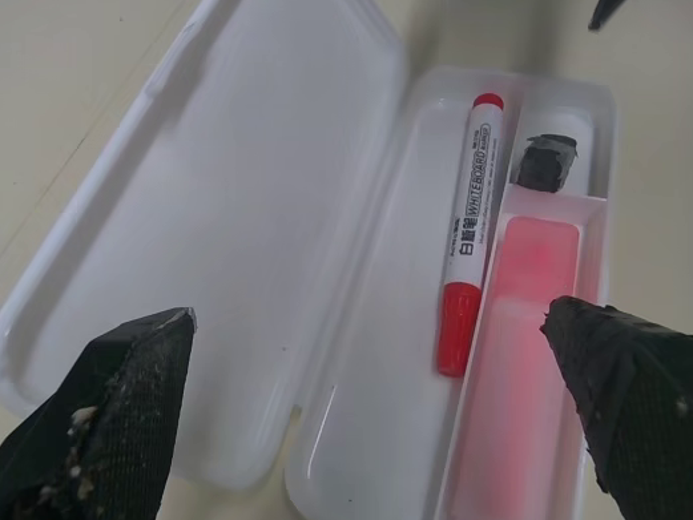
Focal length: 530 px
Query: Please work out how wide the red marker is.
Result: Just about 0.013 m.
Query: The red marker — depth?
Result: I'd say 0.201 m.
